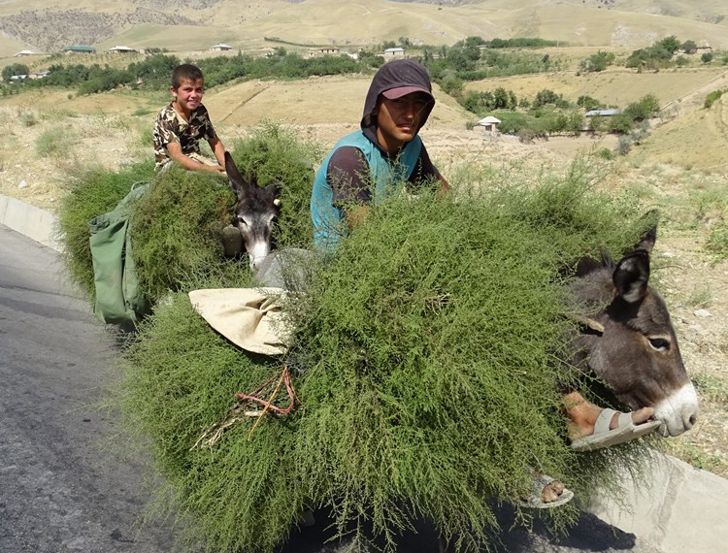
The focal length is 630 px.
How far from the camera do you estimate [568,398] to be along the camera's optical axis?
7.81ft

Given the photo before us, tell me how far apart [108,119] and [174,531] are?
2700 centimetres

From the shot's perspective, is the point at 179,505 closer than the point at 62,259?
Yes

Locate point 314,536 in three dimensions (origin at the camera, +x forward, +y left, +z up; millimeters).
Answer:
(3235, 255, -1341)

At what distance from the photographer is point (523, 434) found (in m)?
2.20

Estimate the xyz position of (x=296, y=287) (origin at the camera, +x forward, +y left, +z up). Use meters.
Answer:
(2.40, 0.26, -0.04)

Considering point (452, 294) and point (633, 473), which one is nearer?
point (452, 294)

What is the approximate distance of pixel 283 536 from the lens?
2.63 metres

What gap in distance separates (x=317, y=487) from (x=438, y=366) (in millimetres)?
698

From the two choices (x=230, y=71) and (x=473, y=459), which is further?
(x=230, y=71)

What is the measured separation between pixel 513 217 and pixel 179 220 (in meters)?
2.34

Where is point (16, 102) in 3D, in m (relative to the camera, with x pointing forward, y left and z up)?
(55.96, 31.61, 15.82)

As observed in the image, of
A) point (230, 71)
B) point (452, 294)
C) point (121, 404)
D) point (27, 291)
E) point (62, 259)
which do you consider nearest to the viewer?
point (452, 294)

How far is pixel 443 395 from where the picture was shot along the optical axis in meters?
2.09

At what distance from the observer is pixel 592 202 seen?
2.95m

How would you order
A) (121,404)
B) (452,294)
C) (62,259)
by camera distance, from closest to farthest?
1. (452,294)
2. (121,404)
3. (62,259)

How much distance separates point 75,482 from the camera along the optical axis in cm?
364

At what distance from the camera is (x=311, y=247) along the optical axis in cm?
251

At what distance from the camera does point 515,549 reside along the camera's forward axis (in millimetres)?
3308

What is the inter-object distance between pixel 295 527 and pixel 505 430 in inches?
58.7

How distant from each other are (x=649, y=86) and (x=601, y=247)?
63750 millimetres

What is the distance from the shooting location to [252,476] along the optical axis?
230 centimetres

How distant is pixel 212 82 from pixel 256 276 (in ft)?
195
